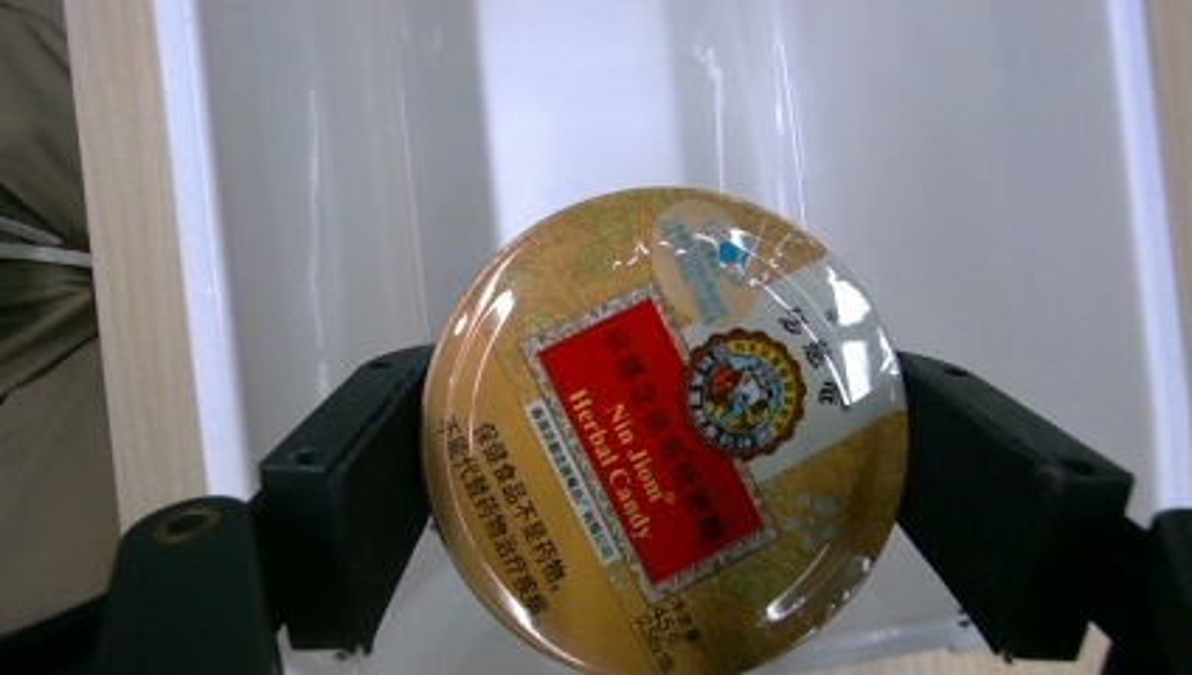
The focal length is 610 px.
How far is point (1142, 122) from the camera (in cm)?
26.3
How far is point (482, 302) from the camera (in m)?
0.08
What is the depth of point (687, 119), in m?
0.24
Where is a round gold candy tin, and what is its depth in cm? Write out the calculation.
Pixel: (664, 406)
Endpoints: (425, 430), (906, 430)
Apparent span = 906 - 425 = 481 px
Actual span ~ 6.5 cm
Distance = focal length * actual span / apparent span = 610 * 6.5 / 481 = 8.2 cm
